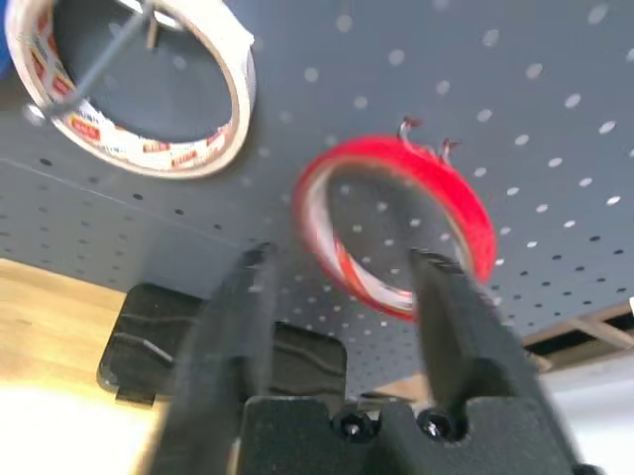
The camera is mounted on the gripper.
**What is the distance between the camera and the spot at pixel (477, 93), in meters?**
The spot at pixel (477, 93) sits 0.168 m from the camera.

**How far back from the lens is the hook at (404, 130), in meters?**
The hook at (404, 130) sits 0.185 m from the camera.

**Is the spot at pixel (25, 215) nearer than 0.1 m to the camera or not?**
no

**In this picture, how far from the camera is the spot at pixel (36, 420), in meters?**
The distance between the lens and the spot at pixel (36, 420) is 0.263 m.

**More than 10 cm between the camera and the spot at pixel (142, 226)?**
yes

